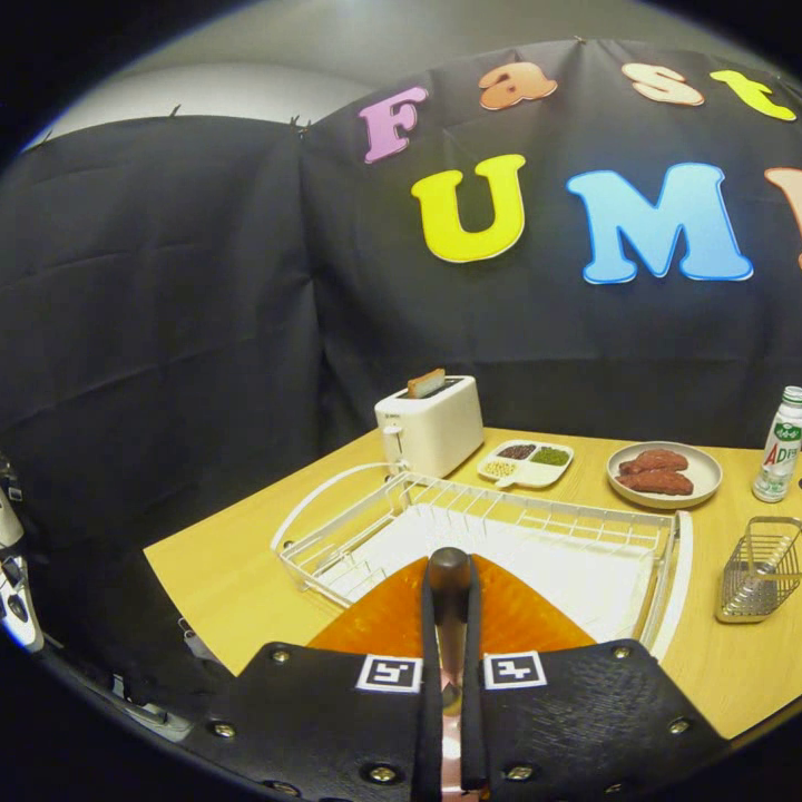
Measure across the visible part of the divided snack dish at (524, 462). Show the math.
Physical size ≈ 17.3 cm
Edges: (478, 462), (569, 466)
Apparent size = √((569 - 478)² + (466 - 462)²) = 91 px
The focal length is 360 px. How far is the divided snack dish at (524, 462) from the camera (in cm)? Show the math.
Depth = focal length × physical size / apparent size = 360 × 17.3 / 91 = 68.4 cm
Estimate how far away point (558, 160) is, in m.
0.636
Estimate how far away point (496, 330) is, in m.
0.852
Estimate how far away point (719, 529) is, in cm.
38.1
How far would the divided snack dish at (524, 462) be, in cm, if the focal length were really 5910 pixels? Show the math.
Depth = focal length × physical size / apparent size = 5910 × 17.3 / 91 = 1123.5 cm
